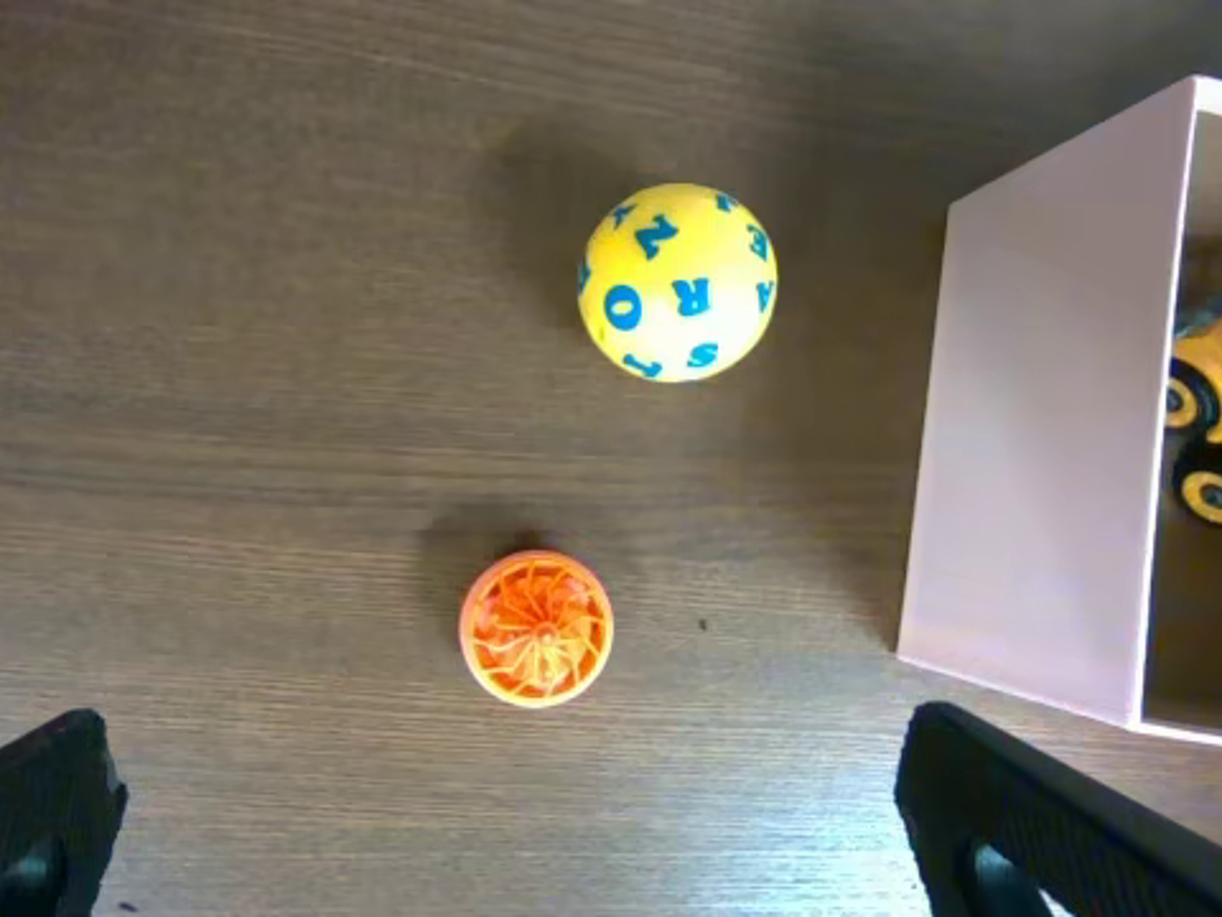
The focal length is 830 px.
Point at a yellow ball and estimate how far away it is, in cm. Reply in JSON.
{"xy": [675, 284], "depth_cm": 25.2}
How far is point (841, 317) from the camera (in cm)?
32.8
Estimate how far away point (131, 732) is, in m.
0.279
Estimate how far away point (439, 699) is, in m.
0.295
